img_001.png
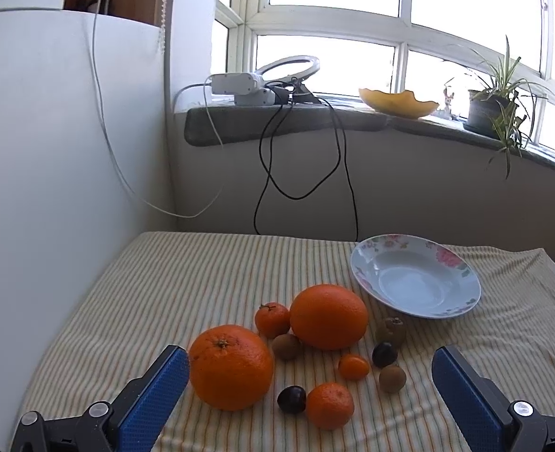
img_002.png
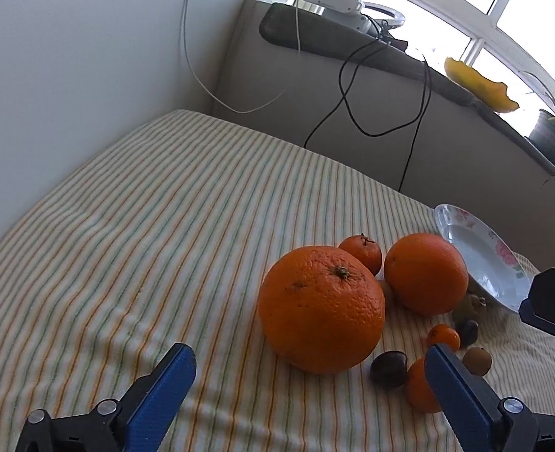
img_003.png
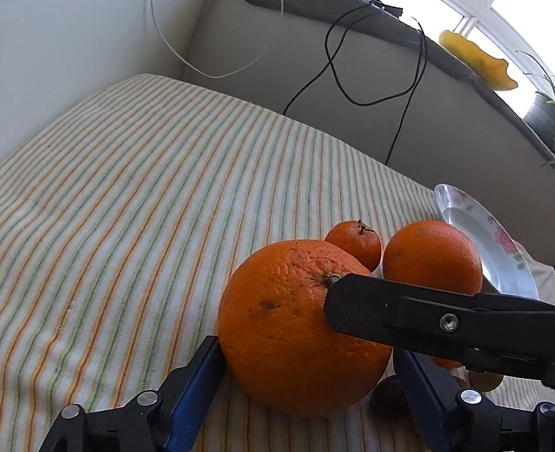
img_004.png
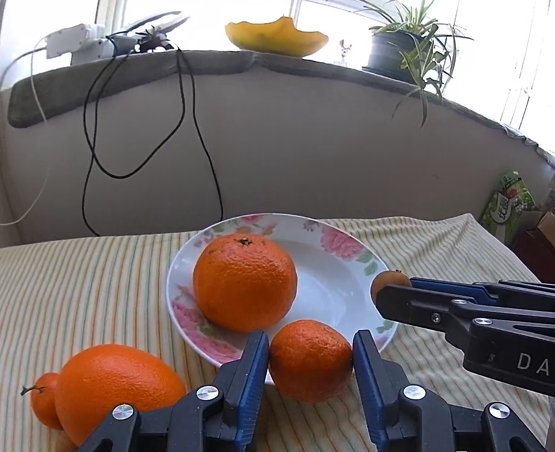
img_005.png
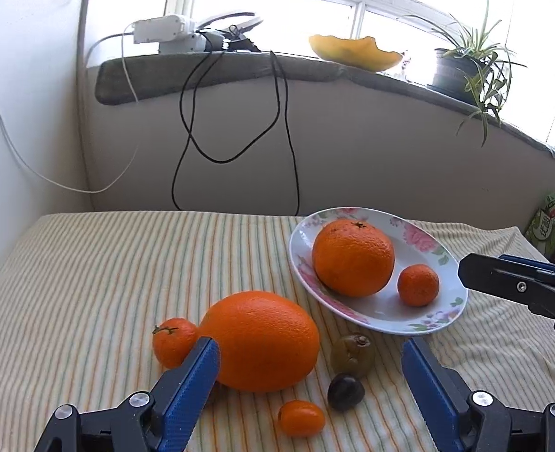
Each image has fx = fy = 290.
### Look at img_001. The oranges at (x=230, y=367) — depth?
Its depth is about 19.6 cm.

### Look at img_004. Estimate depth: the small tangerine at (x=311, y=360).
10.3 cm from the camera.

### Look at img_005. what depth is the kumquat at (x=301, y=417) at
Looks like 13.8 cm.

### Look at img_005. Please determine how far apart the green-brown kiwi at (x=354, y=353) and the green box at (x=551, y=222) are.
About 83.8 cm apart.

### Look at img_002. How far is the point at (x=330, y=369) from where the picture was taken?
Estimated at 13.6 cm.

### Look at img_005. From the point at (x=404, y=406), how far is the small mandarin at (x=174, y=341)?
approx 16.4 cm

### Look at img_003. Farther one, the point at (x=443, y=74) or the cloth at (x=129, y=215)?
The point at (x=443, y=74) is further away.

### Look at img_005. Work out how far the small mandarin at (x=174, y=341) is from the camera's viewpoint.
Close to 16.7 cm.

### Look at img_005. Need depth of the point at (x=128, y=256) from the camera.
Maybe 26.9 cm.

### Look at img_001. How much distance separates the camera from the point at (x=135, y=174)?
It's 48.2 cm away.

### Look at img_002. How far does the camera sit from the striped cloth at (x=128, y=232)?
The striped cloth at (x=128, y=232) sits about 19.1 cm away.

